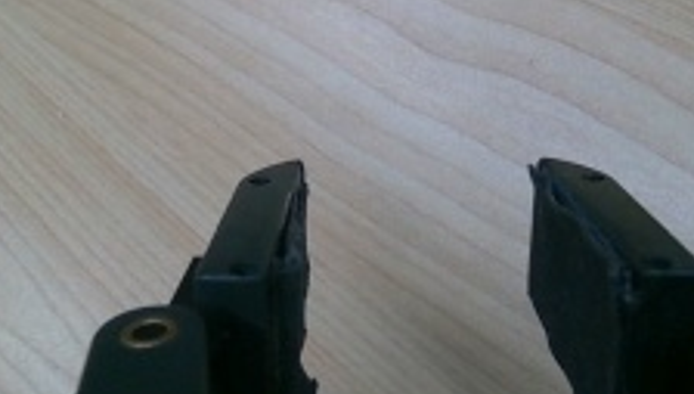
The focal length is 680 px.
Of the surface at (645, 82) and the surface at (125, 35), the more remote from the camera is the surface at (125, 35).
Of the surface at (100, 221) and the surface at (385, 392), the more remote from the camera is the surface at (100, 221).
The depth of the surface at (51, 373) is 15cm.
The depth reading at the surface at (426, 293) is 15cm.
